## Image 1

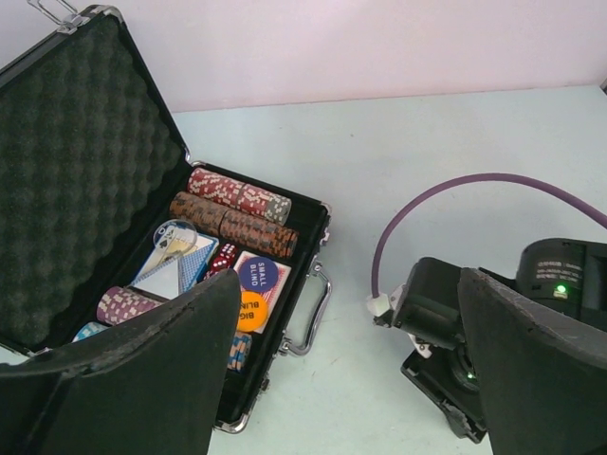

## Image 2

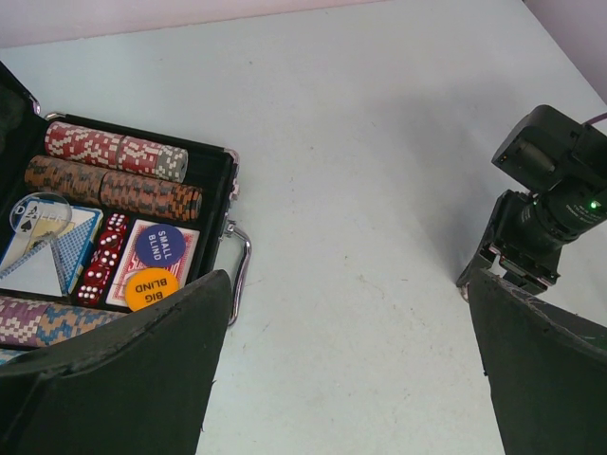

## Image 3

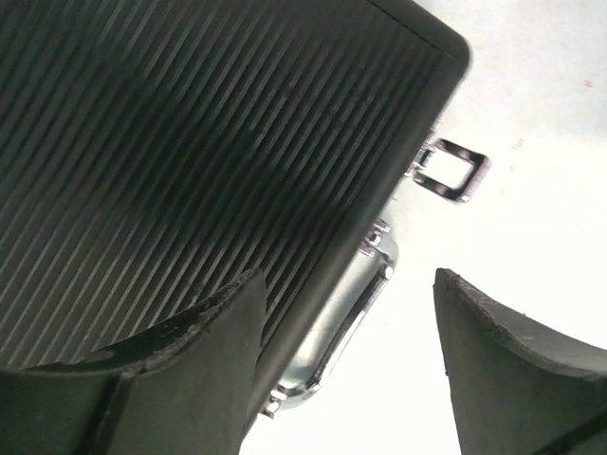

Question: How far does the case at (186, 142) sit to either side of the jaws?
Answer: 66 millimetres to the left.

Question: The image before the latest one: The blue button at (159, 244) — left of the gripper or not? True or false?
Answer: True.

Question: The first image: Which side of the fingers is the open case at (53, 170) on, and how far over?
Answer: Maybe 279 millimetres to the left.

